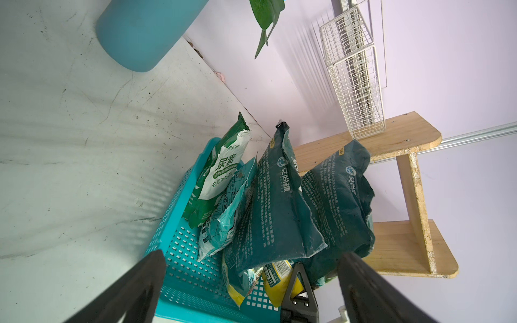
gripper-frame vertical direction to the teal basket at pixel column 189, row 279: down
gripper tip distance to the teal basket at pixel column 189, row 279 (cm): 32.1
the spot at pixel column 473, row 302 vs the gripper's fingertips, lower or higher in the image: lower
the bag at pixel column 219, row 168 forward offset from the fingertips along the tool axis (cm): 18.2
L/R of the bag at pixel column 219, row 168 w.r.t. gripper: left
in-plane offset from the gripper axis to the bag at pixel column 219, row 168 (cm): left: 5.3, then down: 5.1
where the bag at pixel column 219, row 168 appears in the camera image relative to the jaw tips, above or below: above
